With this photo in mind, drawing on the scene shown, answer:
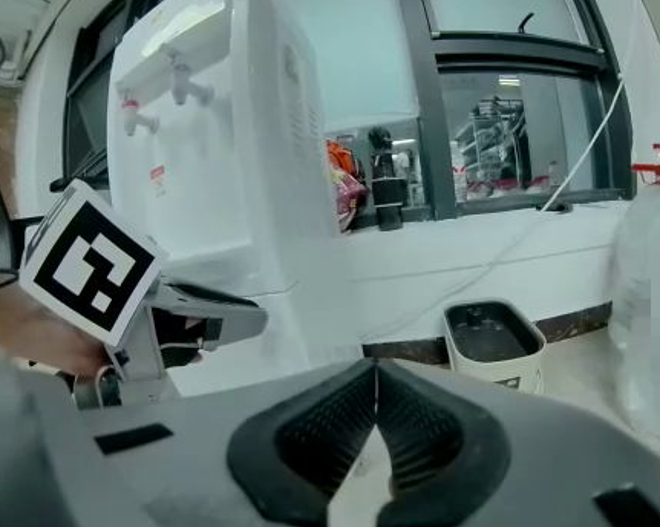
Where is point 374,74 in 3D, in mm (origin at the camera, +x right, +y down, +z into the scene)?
(140, -724, 715)

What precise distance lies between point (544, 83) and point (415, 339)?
4.238ft

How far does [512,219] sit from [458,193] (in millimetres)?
214

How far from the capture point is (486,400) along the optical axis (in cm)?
6.3

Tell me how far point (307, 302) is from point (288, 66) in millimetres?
335

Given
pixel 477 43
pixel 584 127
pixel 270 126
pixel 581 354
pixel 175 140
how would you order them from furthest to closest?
1. pixel 584 127
2. pixel 477 43
3. pixel 581 354
4. pixel 175 140
5. pixel 270 126

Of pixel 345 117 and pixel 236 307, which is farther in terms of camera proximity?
pixel 345 117

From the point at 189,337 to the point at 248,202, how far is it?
13.9cm

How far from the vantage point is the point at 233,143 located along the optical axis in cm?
25.3

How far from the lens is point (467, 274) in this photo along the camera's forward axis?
1.674 feet

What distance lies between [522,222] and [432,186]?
31.5 centimetres

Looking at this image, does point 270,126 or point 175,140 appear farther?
point 175,140

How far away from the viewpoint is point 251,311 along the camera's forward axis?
0.694ft

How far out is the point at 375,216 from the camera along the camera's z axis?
808 millimetres

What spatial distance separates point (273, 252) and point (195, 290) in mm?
84

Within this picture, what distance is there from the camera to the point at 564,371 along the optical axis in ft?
1.236

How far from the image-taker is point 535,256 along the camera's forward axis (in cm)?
44.8

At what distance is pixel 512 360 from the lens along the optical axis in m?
0.298

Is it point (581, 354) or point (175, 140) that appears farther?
point (581, 354)

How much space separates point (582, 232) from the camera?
1.281 ft

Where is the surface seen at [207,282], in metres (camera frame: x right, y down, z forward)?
(-0.143, 0.023, 0.268)

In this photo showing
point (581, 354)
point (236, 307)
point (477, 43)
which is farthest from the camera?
point (477, 43)

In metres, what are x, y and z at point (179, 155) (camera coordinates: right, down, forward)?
(-0.210, -0.140, 0.282)
